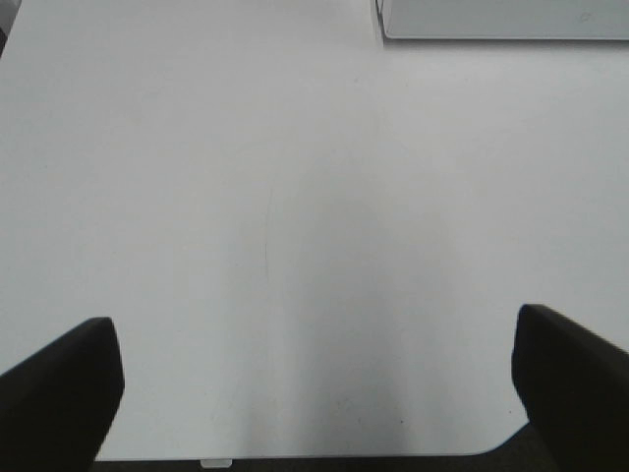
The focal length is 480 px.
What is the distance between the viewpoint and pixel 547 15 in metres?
0.427

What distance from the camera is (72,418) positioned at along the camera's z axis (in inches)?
3.87

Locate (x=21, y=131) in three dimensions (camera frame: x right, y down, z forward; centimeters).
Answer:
(-24.8, -7.1, 41.7)

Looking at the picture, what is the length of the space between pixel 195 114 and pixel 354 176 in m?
0.152

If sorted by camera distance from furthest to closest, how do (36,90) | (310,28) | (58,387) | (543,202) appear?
1. (310,28)
2. (36,90)
3. (543,202)
4. (58,387)

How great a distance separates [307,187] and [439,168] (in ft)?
0.372

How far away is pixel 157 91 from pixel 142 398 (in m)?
0.263

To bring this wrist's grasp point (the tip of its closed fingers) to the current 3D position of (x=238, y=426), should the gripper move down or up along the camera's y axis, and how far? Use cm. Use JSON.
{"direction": "down", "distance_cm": 10.3}

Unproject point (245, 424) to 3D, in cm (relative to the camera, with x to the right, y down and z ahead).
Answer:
(-4.3, 13.4, 31.3)

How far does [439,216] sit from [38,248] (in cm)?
30.9

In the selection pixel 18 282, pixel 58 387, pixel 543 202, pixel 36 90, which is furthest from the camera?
pixel 36 90

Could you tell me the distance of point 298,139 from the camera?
420 mm

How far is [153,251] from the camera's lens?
0.369 m

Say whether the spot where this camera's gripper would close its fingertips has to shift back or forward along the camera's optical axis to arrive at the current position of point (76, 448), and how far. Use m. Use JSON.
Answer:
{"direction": "back", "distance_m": 0.021}

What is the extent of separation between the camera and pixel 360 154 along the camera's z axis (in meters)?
0.414

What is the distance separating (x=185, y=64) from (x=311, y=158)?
0.157 m

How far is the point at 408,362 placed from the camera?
13.16 inches

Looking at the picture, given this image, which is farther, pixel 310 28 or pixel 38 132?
pixel 310 28

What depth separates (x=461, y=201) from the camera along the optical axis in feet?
1.297

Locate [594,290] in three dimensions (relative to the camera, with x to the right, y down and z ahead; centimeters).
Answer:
(20.7, 5.6, 36.0)

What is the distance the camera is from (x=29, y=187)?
15.43 inches

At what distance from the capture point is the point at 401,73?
18.00 inches

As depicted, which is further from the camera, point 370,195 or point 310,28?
point 310,28

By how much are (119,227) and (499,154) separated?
1.041 feet

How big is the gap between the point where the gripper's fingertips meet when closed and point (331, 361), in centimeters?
22.3

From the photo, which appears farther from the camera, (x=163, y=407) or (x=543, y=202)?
(x=543, y=202)

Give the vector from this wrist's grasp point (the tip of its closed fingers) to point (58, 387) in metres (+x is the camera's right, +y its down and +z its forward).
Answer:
(-0.049, 0.001, -0.027)
